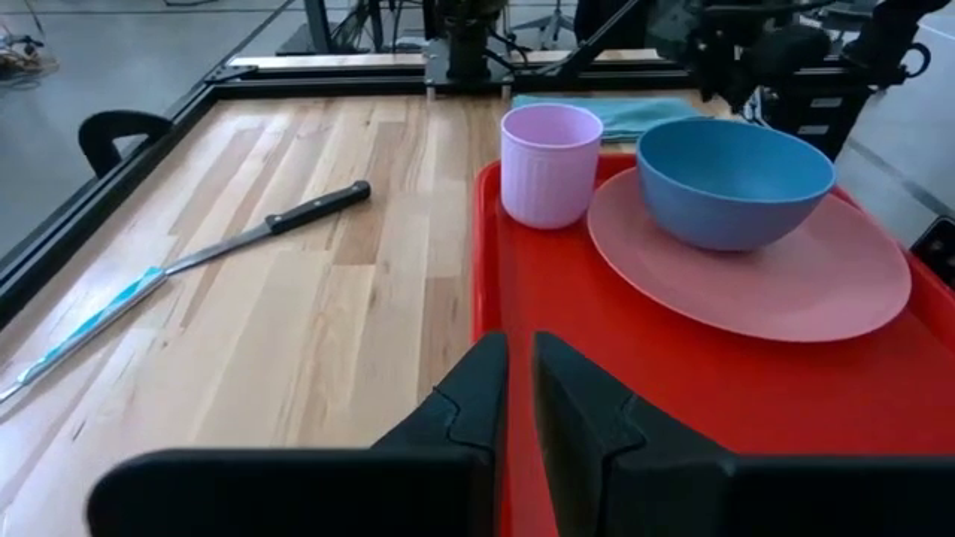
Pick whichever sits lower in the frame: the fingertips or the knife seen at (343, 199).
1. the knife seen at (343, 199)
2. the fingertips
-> 2
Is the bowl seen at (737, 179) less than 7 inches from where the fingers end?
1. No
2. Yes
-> 1
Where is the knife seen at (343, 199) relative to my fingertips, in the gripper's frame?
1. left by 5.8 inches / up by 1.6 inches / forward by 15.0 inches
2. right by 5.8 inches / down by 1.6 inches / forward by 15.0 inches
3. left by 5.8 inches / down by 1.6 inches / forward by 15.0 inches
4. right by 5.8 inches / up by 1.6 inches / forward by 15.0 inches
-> 3
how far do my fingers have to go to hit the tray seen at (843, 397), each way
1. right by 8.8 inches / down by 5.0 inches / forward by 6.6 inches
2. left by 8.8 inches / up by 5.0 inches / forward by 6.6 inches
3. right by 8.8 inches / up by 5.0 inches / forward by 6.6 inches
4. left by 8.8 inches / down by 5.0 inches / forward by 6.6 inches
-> 1
